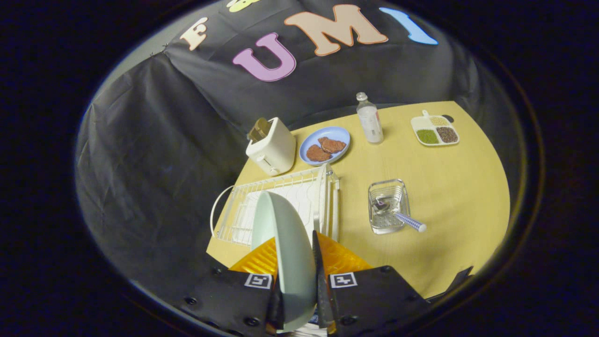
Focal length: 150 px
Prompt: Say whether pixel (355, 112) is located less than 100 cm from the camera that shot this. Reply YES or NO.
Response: YES

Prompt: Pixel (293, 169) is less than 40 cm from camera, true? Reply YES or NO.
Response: NO

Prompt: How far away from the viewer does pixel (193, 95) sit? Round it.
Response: roughly 67 cm

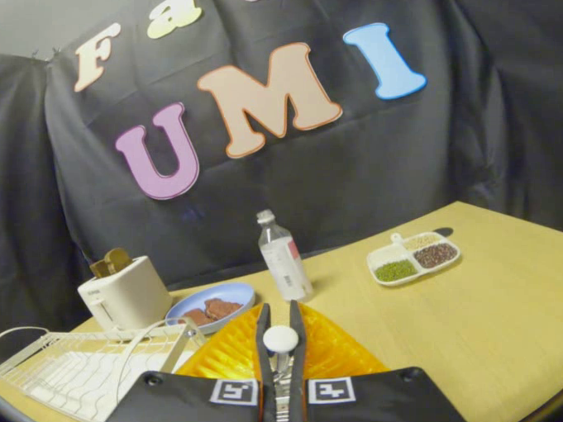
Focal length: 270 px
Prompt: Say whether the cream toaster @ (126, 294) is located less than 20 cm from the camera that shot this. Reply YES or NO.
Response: NO

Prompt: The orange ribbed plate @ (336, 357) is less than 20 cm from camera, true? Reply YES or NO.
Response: YES

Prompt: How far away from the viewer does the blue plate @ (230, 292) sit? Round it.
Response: roughly 58 cm

